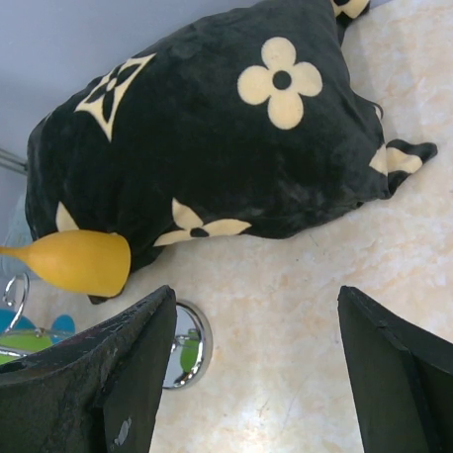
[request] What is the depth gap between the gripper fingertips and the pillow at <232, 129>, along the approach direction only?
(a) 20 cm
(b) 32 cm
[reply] b
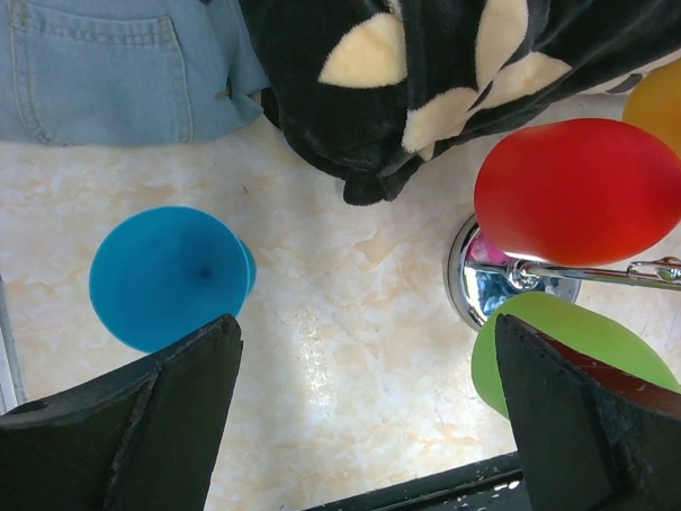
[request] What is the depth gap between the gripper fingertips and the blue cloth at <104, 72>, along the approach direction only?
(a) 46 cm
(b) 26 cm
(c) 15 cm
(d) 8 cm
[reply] b
